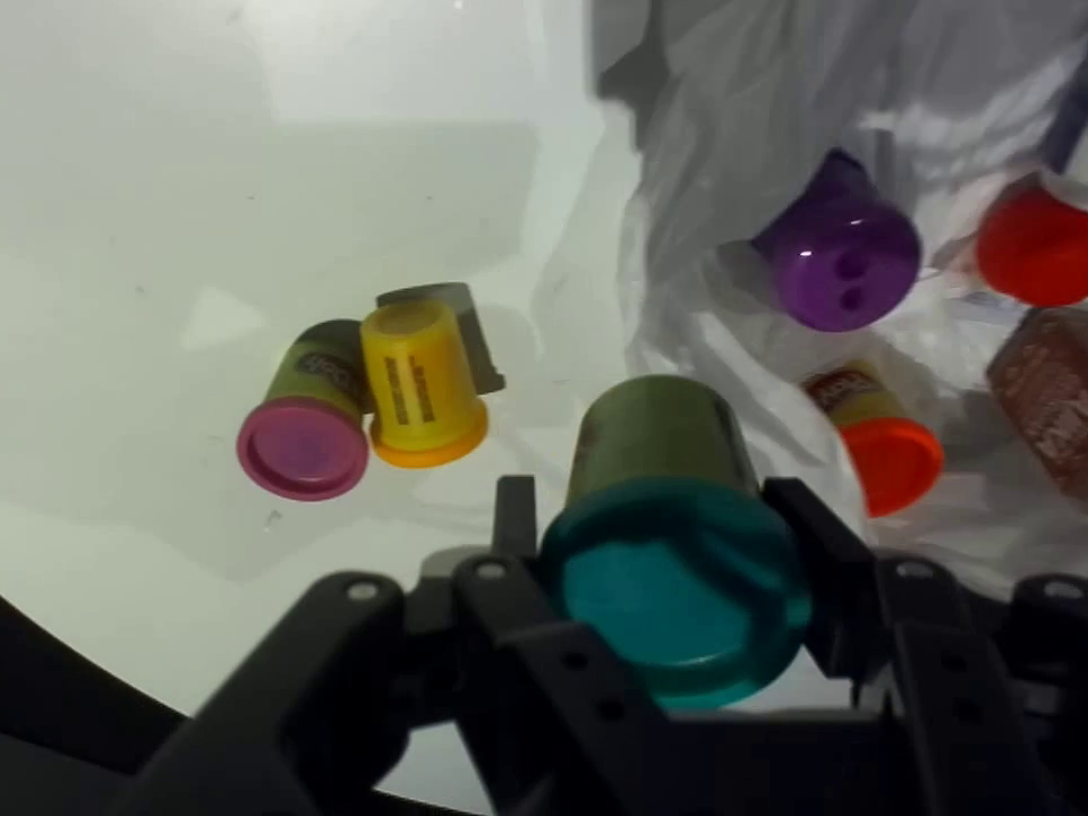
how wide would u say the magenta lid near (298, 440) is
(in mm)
49
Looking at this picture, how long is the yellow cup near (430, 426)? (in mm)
66
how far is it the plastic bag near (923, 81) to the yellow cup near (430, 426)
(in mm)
213
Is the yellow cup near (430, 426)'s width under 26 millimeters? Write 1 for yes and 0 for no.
0
